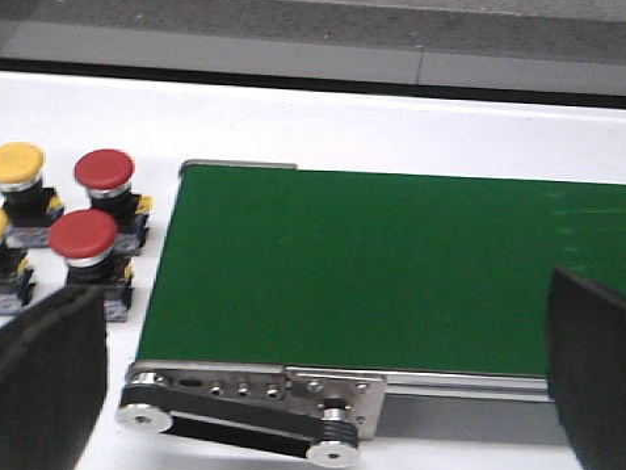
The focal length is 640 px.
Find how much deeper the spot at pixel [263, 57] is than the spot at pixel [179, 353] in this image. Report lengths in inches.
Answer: ~10.1 inches
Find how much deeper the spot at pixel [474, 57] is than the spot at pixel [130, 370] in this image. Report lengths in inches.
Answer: ~9.6 inches
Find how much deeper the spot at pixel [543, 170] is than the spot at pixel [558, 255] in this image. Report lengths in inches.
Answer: ~6.0 inches
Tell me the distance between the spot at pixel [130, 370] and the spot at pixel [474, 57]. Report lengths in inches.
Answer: ~16.3 inches
